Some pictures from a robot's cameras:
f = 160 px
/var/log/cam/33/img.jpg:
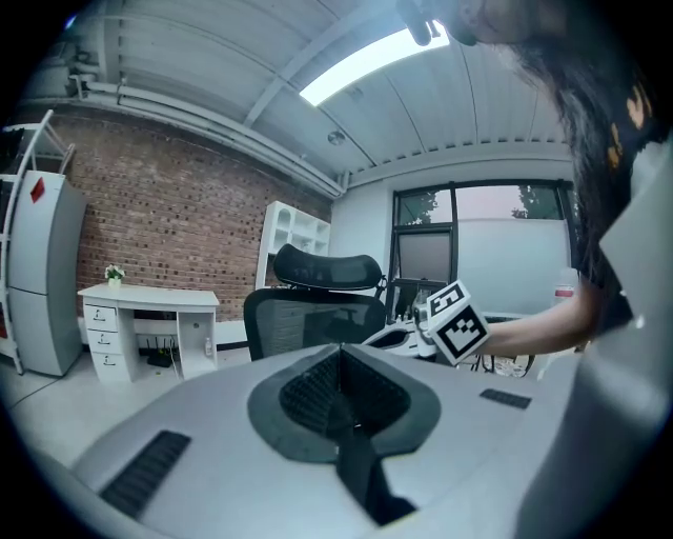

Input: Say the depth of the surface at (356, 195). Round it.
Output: 2.5 meters.
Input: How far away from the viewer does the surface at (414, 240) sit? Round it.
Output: 2.2 meters.
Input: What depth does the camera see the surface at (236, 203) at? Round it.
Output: 1.6 meters.
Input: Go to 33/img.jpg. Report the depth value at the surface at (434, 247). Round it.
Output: 2.0 meters.
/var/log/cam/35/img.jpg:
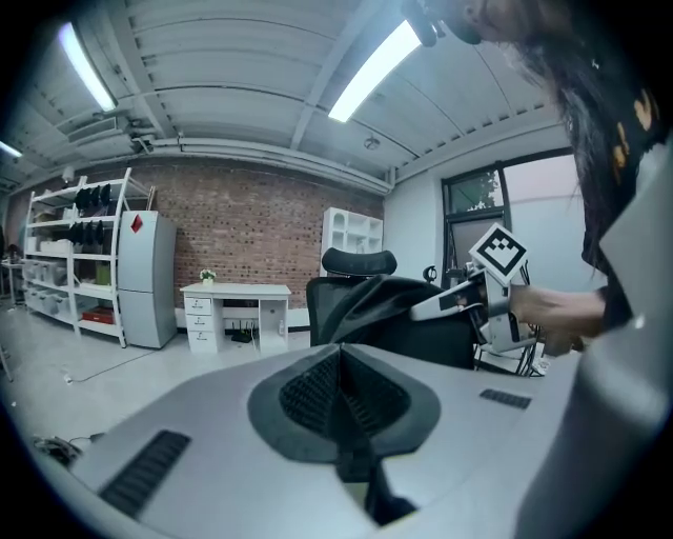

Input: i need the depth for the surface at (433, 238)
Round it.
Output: 2.0 meters.
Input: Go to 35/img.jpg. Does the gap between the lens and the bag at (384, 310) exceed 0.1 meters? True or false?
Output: True.
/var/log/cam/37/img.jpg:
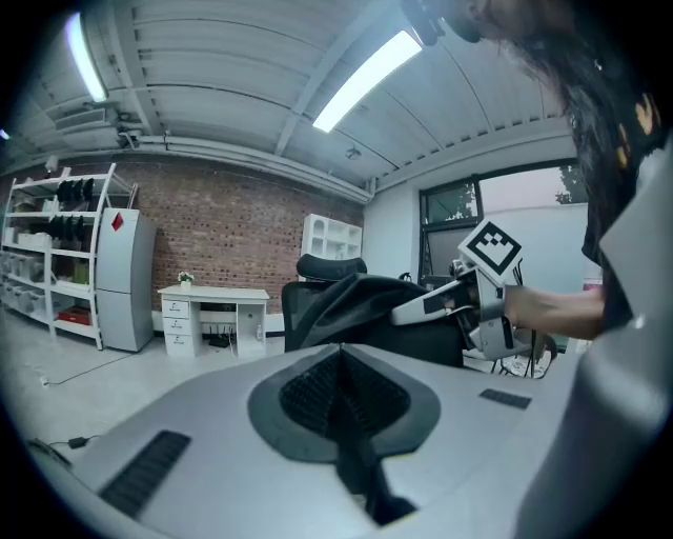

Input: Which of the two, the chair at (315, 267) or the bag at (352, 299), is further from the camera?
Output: The chair.
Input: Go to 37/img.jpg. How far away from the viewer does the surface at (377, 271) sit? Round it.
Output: 2.6 meters.
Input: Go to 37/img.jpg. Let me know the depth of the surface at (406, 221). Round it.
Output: 2.2 meters.
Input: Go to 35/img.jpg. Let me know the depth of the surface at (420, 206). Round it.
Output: 2.2 meters.
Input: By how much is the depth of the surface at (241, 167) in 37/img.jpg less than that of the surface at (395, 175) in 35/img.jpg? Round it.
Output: 0.6 meters.
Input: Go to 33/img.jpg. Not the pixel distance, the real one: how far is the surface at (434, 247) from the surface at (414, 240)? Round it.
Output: 0.3 meters.
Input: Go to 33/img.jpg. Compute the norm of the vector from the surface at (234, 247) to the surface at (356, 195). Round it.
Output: 2.0 meters.
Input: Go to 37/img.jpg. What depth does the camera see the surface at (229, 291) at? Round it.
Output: 1.7 meters.
